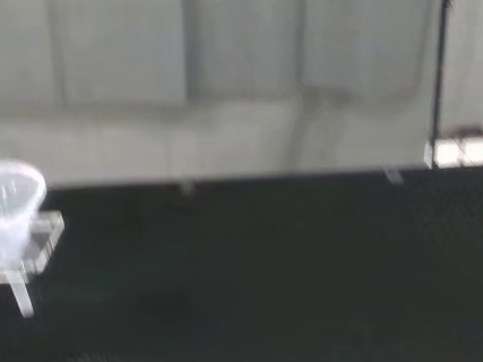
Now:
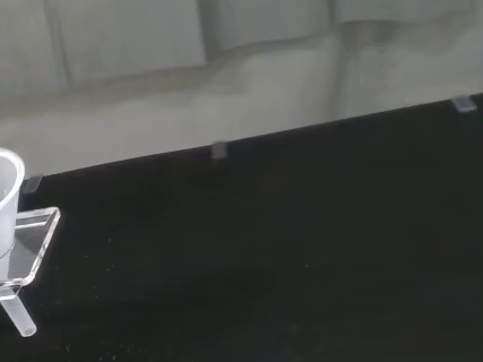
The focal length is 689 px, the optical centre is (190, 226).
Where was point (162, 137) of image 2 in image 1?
[137, 161]
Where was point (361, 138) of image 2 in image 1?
[306, 191]
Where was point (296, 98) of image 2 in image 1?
[261, 145]
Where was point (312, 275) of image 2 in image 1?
[249, 298]
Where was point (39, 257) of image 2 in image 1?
[46, 254]
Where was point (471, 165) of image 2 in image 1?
[388, 227]
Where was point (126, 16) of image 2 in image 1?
[121, 53]
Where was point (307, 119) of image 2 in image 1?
[267, 164]
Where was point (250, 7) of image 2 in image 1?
[230, 61]
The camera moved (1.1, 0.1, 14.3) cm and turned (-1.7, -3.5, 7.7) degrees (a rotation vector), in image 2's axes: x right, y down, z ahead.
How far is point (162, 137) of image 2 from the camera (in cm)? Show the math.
In image 1: (137, 161)
Lens distortion: small
With the camera's turn undone = (137, 161) rotated by (1.7, 3.5, -7.7) degrees = (169, 145)
Parallax in y = 145 - 137 = 8 px, too small to triangulate
Depth by eye ~ 133.0 cm
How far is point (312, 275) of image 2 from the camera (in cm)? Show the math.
In image 1: (249, 298)
Lens distortion: small
With the camera's turn undone = (249, 298) rotated by (1.7, 3.5, -7.7) degrees = (299, 266)
Parallax in x = 299 - 312 = -13 px
Pixels from centre = 299 - 190 = 109 px
Depth = (focal length * move right - pixels from centre * move ahead) / parallax = (689 * 1.1 - 109 * 14.3) / (-13) = (757.9 - 1558.7) / (-13) = -800.8 / (-13) = 61.6 cm
